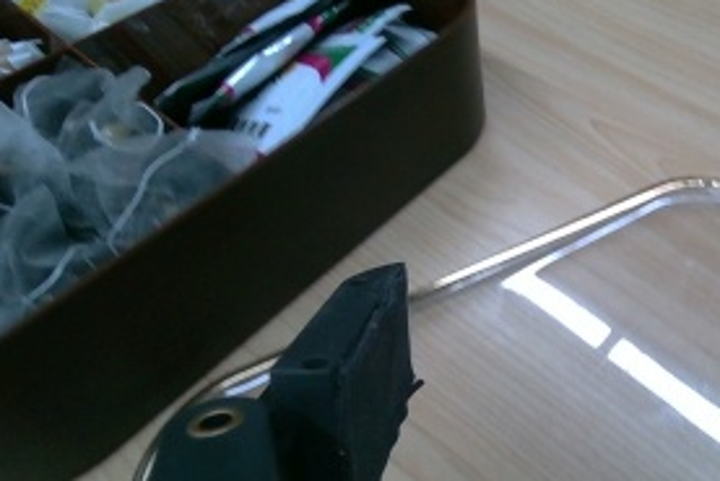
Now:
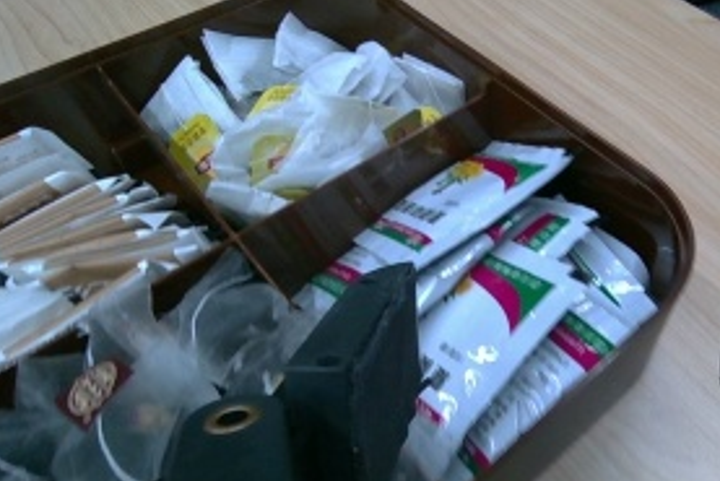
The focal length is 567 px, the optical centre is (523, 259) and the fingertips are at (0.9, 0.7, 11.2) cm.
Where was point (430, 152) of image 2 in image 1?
out of view
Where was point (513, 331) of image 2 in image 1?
[323, 82]
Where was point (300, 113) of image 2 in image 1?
out of view
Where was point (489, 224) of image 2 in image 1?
[303, 10]
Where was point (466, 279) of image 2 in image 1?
[292, 63]
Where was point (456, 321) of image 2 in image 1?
[280, 91]
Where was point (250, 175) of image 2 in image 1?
[90, 14]
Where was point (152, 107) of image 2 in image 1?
out of view
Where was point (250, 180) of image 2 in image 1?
[90, 15]
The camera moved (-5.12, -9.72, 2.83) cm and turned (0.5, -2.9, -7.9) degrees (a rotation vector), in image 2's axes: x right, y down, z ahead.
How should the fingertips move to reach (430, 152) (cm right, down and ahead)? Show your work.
Match in image 1: out of view, so can't triangulate
Depth by eye ≈ 24.8 cm
Right of the camera = (x − centre x) × depth / focal length = (430 − 523) × 24.8 / 567 = -4.1 cm
Down from the camera = (y − centre y) × depth / focal length = (152 − 259) × 24.8 / 567 = -4.7 cm
Offset = (right, down, depth) − fingertips = (-4.1, -4.7, 24.8) − (0.9, 0.7, 11.2) = (-5.0, -5.4, 13.6) cm
Would closing now pinch that exact spot? no
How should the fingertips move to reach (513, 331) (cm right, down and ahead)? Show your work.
Match in image 1: (323, 82)
Lens distortion: small
Corrected for the turn = (323, 82) rotated by (-0.5, 2.9, 7.9) degrees = (380, 67)
Disparity in y = 67 − 331 = -264 px
Pixels from centre = 67 − 259 = -192 px
Depth = (focal length × move down − pixels from centre × move ahead) / disparity = (567 × (-9.72) − (-192) × 2.83) / (-264) = (-5511.24 − (-543.36)) / (-264) = -4967.88 / (-264) = 18.8 cm
Right of the camera = (x − centre x) × depth / focal length = (513 − 523) × 18.8 / 567 = -0.3 cm
Down from the camera = (y − centre y) × depth / focal length = (331 − 259) × 18.8 / 567 = 2.4 cm
Offset = (right, down, depth) − fingertips = (-0.3, 2.4, 18.8) − (0.9, 0.7, 11.2) = (-1.2, 1.7, 7.6) cm
Would closing now pinch that exact spot? no
